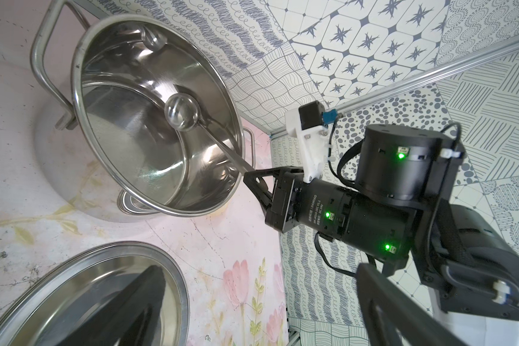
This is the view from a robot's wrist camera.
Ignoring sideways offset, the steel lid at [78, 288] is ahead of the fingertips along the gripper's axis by 10.8 centimeters.
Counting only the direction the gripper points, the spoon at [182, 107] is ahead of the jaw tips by 37.1 centimeters.
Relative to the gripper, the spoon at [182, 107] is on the left.
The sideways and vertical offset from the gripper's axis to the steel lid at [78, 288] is 24.3 centimeters to the left and 17.7 centimeters down.
